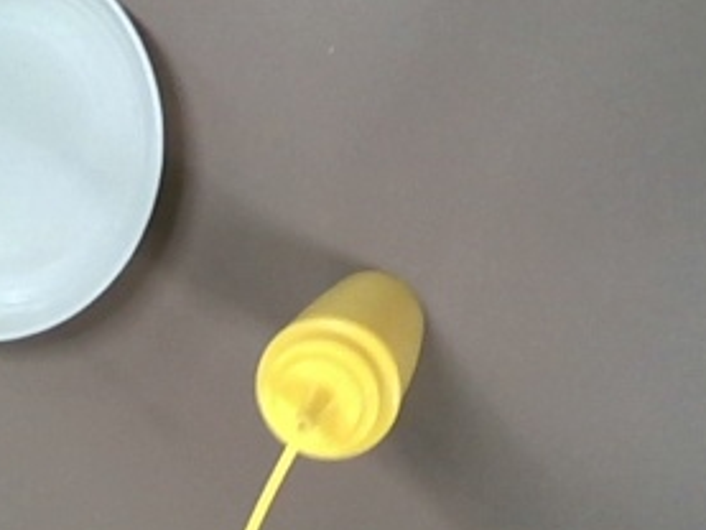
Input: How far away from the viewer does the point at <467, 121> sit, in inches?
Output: 17.5 in
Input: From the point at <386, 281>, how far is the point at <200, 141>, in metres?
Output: 0.110 m
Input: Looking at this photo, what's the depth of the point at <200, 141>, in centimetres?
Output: 46.3 cm
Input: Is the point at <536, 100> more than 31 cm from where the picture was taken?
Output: yes
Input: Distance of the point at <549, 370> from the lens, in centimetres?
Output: 45.1 cm
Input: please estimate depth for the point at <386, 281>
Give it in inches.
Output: 17.5 in
